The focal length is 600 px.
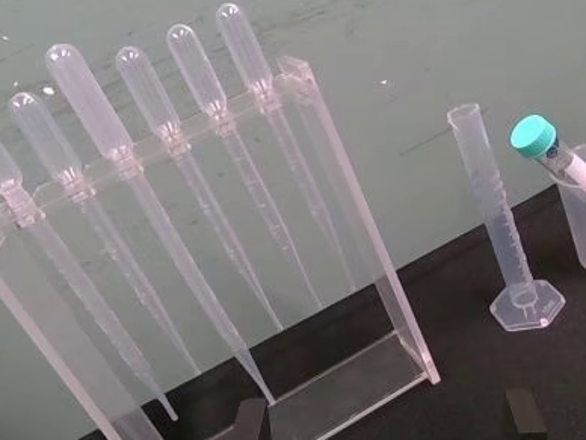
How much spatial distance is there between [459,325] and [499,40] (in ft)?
1.312

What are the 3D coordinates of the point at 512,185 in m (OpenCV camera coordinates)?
(0.261, -0.041, 0.687)

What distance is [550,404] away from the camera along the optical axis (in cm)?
26.5

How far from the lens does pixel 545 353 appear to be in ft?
0.957

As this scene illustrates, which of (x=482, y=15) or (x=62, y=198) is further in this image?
(x=482, y=15)

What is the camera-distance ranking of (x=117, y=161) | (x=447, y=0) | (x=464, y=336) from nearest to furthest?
(x=117, y=161) < (x=464, y=336) < (x=447, y=0)

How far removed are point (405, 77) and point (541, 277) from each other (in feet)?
1.089

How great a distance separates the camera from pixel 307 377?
362mm

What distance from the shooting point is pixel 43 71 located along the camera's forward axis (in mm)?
555

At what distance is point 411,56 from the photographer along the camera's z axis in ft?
1.994

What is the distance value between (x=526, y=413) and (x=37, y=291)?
0.740 ft

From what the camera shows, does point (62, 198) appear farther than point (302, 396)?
No

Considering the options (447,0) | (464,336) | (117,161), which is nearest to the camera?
(117,161)

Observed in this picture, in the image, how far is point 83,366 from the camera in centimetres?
29.7

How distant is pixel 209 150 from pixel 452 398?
0.355 metres

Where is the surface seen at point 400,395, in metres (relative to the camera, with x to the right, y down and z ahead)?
(0.058, 0.093, 0.319)

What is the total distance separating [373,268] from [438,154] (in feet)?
1.257

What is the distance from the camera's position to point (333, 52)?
0.593m

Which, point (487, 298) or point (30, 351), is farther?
point (30, 351)

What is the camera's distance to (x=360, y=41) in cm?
59.3

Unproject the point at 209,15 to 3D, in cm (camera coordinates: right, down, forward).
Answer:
(-7.7, -19.0, 55.9)

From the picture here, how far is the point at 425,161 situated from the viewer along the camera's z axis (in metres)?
0.652

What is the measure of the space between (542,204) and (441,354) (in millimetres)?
145
